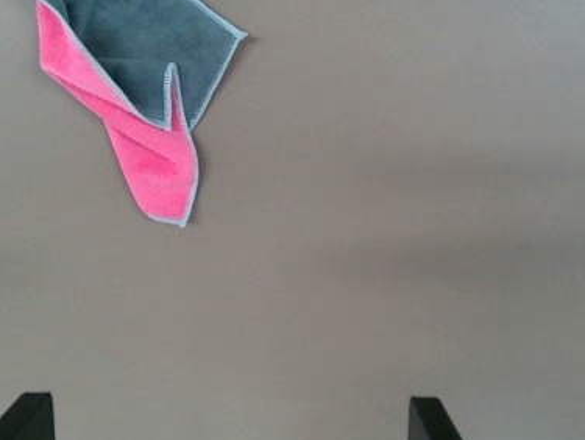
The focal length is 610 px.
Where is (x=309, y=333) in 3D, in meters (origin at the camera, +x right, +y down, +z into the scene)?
(0.017, 0.115, 0.623)

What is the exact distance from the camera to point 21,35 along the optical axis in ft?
1.707

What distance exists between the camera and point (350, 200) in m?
0.583

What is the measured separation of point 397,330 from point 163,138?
30.5 centimetres

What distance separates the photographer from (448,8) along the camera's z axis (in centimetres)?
53.7

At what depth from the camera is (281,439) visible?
659 millimetres

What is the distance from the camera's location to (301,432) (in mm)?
658

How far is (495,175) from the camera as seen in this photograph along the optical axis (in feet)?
1.924

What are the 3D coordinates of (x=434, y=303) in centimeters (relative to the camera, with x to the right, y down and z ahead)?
(14.4, 8.4, 62.2)

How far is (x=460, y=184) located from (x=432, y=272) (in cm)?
9.2

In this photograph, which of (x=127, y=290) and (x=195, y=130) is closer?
(x=195, y=130)

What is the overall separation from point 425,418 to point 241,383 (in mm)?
520

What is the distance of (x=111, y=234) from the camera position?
579mm

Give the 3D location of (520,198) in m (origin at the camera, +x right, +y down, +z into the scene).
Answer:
(0.223, -0.021, 0.595)

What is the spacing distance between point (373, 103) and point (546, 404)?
1.257 ft

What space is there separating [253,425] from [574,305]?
0.359m

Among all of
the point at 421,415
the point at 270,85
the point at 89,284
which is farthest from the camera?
the point at 89,284

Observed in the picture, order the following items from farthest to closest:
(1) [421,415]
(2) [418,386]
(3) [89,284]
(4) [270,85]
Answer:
(2) [418,386] → (3) [89,284] → (4) [270,85] → (1) [421,415]

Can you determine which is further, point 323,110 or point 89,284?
point 89,284

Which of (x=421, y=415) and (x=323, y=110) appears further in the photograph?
(x=323, y=110)

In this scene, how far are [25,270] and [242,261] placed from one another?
212 mm

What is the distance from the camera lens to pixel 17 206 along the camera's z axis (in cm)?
56.5

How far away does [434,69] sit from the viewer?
0.552 m
